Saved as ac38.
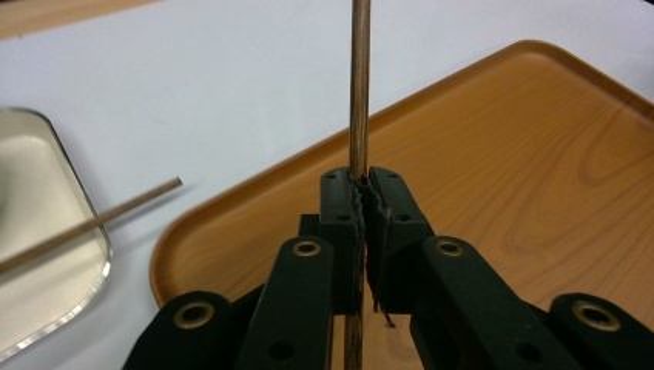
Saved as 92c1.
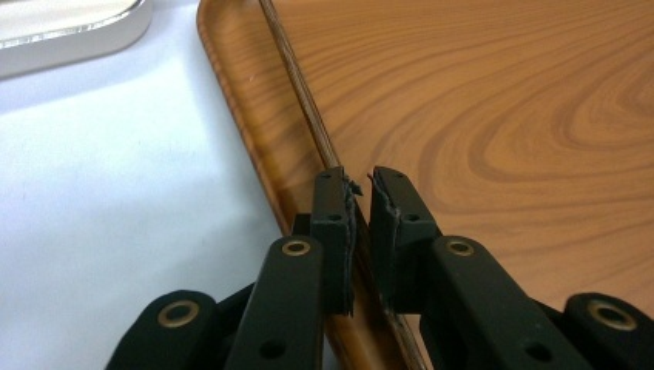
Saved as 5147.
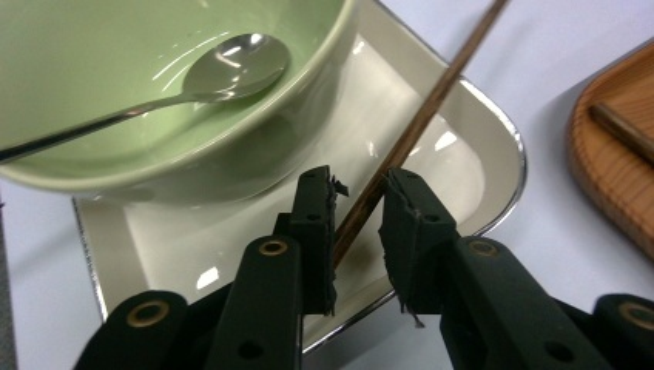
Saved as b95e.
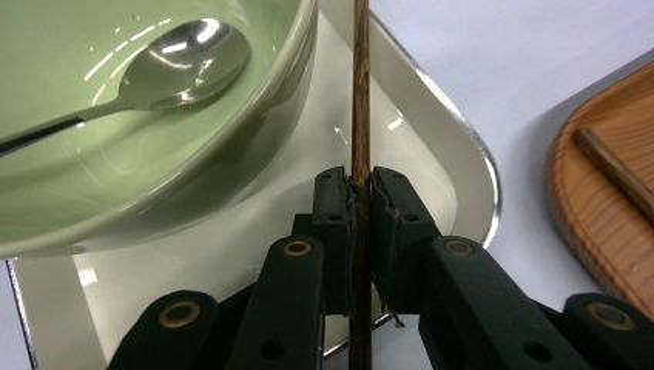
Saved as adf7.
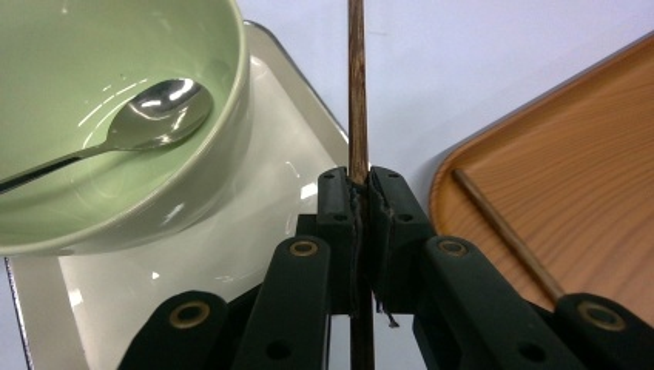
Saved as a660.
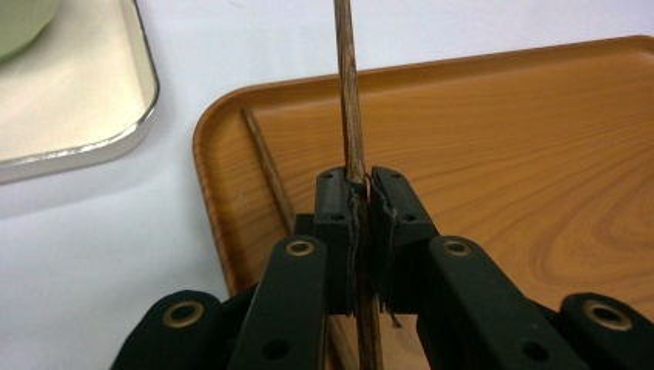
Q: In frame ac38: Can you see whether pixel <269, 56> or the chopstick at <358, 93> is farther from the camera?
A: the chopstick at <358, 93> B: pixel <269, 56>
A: B
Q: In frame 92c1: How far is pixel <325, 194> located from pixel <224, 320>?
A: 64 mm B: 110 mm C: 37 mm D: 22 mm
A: C
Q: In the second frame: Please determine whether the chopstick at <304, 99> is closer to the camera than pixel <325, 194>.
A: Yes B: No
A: B
